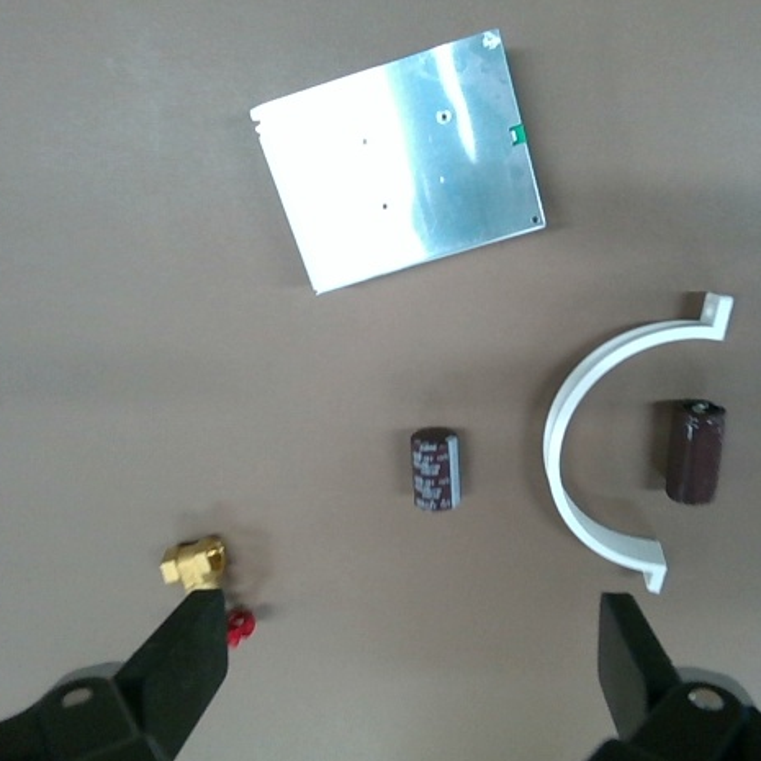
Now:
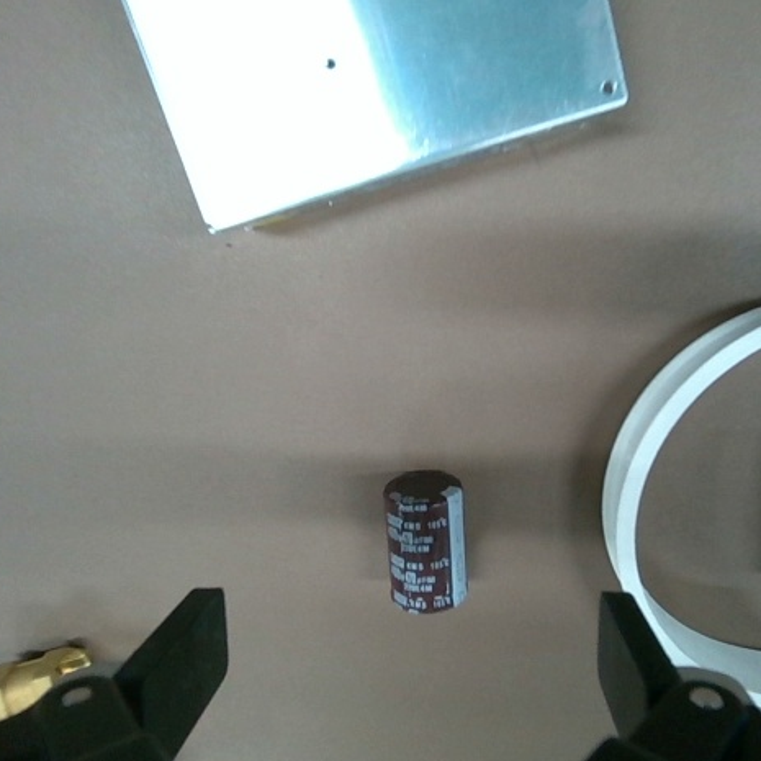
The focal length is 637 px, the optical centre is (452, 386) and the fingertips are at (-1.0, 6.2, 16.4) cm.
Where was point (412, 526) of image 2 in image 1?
[427, 459]
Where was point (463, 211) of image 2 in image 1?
[458, 273]
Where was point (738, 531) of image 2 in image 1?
[627, 464]
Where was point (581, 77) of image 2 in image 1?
[520, 214]
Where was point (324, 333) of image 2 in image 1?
[376, 343]
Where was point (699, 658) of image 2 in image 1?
[607, 543]
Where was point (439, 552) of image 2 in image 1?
[443, 474]
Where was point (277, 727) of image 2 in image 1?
[341, 588]
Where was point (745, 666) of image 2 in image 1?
[634, 549]
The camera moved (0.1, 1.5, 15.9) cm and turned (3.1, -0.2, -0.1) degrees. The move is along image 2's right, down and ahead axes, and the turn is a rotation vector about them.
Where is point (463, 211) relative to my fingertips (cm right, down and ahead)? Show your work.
Same point in image 1: (458, 273)
Lens distortion: small
Corrected for the turn = (458, 273) rotated by (-3.1, 0.2, 0.1) degrees = (460, 308)
Shift in y = 308 − 211 = 97 px
Pixels from centre = 308 − 386 = -78 px
Depth = (focal length × move down − pixels from centre × move ahead) / shift = (637 × 1.5 − (-78) × 15.9) / 97 = (955.5 − (-1240.2)) / 97 = 2195.7 / 97 = 22.6 cm
Right of the camera = (x − centre x) × depth / focal length = (463 − 452) × 22.6 / 637 = 0.4 cm
Down from the camera = (y − centre y) × depth / focal length = (211 − 386) × 22.6 / 637 = -6.2 cm
Offset = (right, down, depth) − fingertips = (0.4, -6.2, 22.6) − (-1.0, 6.2, 16.4) = (1.4, -12.4, 6.2) cm
Is that point where the fingertips would close? no
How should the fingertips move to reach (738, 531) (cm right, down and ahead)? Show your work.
Same point in image 1: (627, 464)
Lens distortion: small
Corrected for the turn = (627, 464) rotated by (-3.1, 0.2, 0.1) degrees = (631, 500)
Shift in x = 631 − 738 = -107 px
Pixels from centre = 631 − 452 = 179 px
Depth = (focal length × move right − pixels from centre × move ahead) / shift = (637 × 0.1 − 179 × 15.9) / (-107) = (63.7 − 2846.1) / (-107) = -2782.4 / (-107) = 26.0 cm
Right of the camera ≈ 11.9 cm
Down from the camera ≈ 6.0 cm
Offset = (right, down, depth) − fingertips = (11.9, 6.0, 26.0) − (-1.0, 6.2, 16.4) = (12.9, -0.2, 9.6) cm
Is that point where the fingertips would close? no
